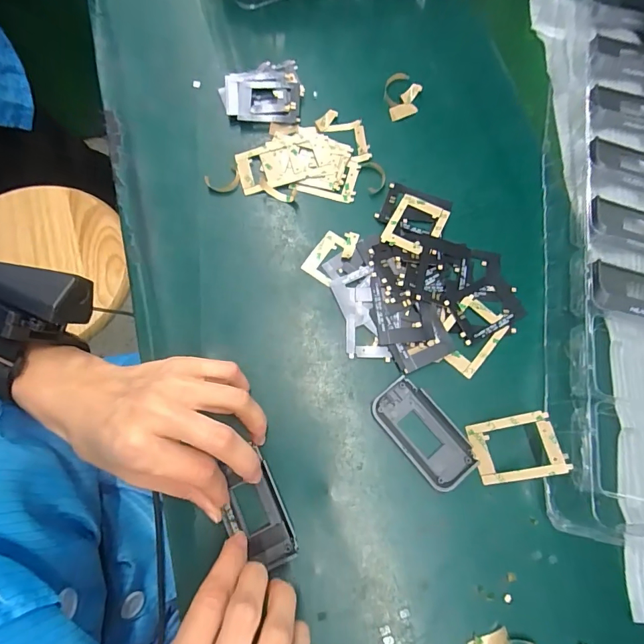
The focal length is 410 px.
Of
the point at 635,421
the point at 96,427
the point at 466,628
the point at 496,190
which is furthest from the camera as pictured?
the point at 496,190

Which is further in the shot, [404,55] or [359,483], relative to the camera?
[404,55]

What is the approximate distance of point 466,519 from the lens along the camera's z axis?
272 mm

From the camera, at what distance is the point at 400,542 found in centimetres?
26.9

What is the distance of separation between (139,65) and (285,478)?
38.1 cm

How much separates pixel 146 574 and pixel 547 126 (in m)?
0.52

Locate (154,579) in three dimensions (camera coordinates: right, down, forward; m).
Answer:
(-0.143, 0.221, 0.353)

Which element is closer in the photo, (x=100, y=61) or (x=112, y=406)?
(x=112, y=406)

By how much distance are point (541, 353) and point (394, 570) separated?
0.18 meters

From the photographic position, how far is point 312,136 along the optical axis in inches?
13.83

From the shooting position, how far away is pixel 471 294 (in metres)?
0.31

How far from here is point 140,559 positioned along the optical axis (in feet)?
1.13

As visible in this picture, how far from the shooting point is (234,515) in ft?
0.88

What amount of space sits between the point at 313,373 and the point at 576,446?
0.18m

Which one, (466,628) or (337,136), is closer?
(466,628)

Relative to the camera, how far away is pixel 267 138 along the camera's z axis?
0.35 meters

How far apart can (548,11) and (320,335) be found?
1.297ft

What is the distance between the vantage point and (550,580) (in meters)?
0.26

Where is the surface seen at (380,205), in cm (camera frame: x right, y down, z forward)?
(4.7, -9.4, 33.3)

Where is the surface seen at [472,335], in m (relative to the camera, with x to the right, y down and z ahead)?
(0.110, 0.010, 0.302)

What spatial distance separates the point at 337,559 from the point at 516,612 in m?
0.12

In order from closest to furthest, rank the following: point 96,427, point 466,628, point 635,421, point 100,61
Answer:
1. point 96,427
2. point 466,628
3. point 635,421
4. point 100,61

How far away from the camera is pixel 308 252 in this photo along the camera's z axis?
324 mm
